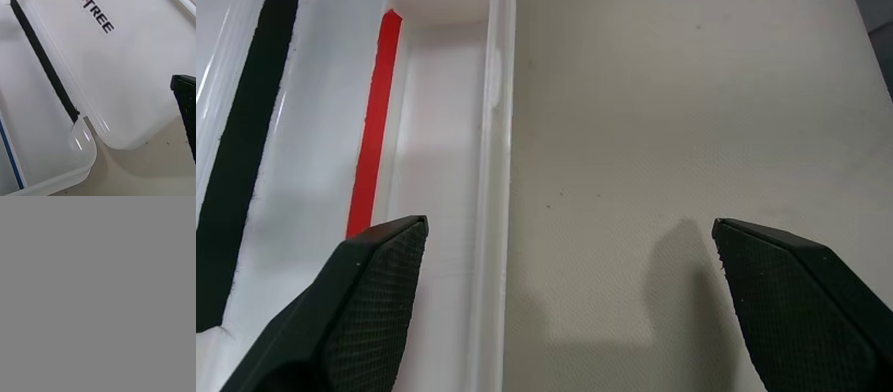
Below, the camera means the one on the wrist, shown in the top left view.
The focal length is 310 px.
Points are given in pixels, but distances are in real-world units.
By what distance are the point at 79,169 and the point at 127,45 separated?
0.261 ft

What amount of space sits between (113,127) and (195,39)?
0.070 m

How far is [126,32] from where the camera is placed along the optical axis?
0.630 ft

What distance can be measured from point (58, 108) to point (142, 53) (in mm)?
74

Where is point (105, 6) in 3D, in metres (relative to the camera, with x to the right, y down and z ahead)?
(0.005, -0.060, 0.202)

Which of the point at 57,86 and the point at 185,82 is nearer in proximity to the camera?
the point at 185,82

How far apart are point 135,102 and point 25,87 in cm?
8.4

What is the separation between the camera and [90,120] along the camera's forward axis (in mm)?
221

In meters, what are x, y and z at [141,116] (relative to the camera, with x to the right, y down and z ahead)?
(0.024, 0.010, 0.185)

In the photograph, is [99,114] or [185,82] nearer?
[185,82]

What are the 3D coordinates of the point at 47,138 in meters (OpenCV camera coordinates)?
(-0.033, 0.027, 0.206)

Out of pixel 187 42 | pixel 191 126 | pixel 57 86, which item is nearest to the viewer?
pixel 191 126

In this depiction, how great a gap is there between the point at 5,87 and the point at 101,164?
0.085 metres

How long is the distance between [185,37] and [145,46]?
2.4 centimetres

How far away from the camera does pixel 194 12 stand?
6.46 inches

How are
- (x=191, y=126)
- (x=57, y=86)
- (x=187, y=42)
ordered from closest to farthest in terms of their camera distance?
(x=191, y=126) → (x=187, y=42) → (x=57, y=86)

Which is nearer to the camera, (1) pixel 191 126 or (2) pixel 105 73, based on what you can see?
(1) pixel 191 126

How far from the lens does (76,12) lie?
218 millimetres

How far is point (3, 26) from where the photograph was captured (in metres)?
0.251

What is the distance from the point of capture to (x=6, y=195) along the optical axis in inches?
6.59

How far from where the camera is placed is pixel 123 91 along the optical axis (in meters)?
0.194

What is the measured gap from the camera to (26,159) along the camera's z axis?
19.4 centimetres

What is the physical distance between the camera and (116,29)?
197mm
